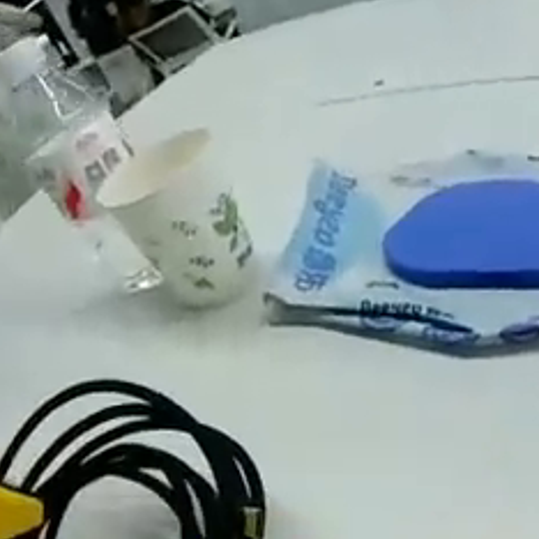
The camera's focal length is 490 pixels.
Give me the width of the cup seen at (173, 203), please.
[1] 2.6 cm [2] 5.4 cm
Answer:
2
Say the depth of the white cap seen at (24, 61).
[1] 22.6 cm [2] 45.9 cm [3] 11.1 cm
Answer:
1
